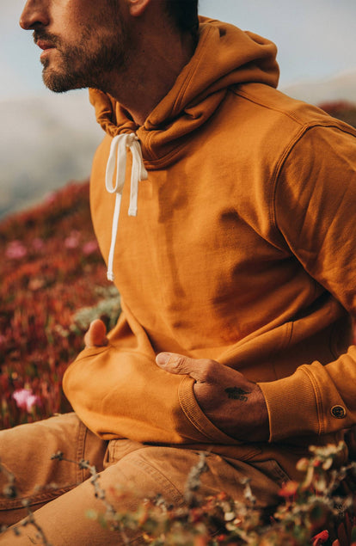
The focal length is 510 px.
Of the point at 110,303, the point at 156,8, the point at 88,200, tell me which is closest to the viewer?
the point at 156,8

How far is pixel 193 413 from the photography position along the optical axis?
181 cm

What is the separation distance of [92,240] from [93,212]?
570cm

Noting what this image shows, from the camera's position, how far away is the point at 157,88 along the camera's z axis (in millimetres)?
2146

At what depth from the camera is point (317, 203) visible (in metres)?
1.81

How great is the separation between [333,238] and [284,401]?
0.61 meters

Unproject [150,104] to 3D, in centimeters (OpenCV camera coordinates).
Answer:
(-12, -72, 218)

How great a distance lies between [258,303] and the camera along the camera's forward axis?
208 cm

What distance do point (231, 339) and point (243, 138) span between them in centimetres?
80

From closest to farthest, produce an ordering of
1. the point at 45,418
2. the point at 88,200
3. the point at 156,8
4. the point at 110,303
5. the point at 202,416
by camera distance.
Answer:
the point at 202,416 → the point at 156,8 → the point at 45,418 → the point at 110,303 → the point at 88,200

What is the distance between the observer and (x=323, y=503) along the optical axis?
3.75 feet

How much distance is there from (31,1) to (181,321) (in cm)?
151

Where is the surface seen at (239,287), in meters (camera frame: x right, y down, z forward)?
(0.24, 0.06, 2.03)

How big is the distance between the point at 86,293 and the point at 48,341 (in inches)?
57.5

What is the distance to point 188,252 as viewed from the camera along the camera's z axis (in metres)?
2.06

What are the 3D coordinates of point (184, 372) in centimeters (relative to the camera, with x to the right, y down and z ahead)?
(2, 37, 188)

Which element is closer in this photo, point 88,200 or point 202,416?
point 202,416

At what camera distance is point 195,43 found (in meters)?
2.20

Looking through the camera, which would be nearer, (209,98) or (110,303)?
(209,98)

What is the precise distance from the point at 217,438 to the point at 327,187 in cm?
98

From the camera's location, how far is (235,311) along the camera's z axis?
6.84 feet

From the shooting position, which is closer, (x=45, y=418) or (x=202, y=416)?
(x=202, y=416)

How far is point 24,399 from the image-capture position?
3.17m
